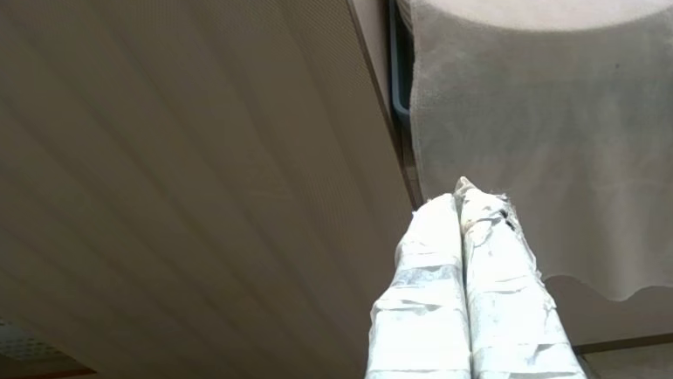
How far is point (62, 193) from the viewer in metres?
0.415

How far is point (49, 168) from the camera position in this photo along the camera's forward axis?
39.6cm

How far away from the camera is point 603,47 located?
0.332 m

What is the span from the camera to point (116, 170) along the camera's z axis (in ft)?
1.305

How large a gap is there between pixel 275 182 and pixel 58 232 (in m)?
0.180

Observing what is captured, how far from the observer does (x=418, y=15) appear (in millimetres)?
370

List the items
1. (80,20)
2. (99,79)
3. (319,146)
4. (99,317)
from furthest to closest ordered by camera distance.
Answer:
1. (99,317)
2. (319,146)
3. (99,79)
4. (80,20)

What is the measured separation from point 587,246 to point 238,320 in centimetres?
34.1

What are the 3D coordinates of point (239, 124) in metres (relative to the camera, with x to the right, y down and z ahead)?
(-0.057, -0.039, 0.358)

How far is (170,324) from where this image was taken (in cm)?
57.7

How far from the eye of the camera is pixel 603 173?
1.277 feet

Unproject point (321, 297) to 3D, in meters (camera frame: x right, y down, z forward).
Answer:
(-0.012, 0.100, 0.521)

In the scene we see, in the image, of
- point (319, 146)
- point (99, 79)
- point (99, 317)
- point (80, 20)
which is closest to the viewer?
point (80, 20)

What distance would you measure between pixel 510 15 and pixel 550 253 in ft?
0.724

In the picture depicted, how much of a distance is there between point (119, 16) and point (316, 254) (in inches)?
9.25

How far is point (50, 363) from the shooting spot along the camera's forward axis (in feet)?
2.686

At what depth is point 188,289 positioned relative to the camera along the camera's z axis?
519 mm

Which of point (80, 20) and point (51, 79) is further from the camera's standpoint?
point (51, 79)

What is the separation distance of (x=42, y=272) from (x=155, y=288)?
0.090 m

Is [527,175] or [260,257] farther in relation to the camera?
[260,257]

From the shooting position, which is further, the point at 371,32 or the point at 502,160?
the point at 502,160

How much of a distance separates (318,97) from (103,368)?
490mm

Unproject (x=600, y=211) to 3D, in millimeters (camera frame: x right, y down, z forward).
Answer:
(209, 16, 417)
